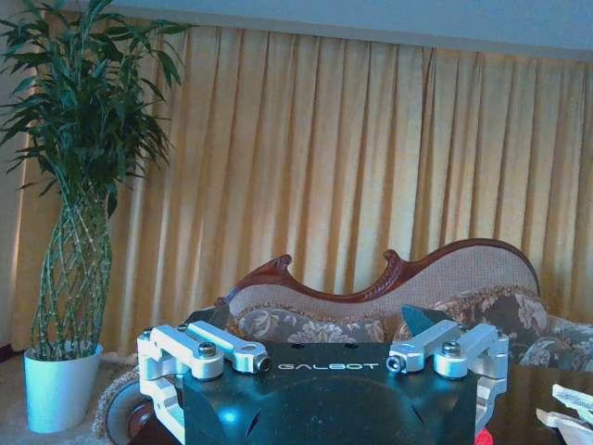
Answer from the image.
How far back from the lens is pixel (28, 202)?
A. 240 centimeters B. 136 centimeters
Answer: A
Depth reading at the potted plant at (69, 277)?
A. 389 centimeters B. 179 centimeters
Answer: B
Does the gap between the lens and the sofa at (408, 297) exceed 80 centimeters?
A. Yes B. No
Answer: A
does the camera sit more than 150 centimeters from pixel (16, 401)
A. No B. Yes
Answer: B
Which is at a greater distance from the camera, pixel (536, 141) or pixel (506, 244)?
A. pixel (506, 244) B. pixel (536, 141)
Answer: B
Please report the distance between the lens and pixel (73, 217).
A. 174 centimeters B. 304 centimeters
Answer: A
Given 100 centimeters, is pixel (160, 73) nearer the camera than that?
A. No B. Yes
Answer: A
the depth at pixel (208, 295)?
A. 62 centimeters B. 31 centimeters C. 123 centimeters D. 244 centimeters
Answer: D
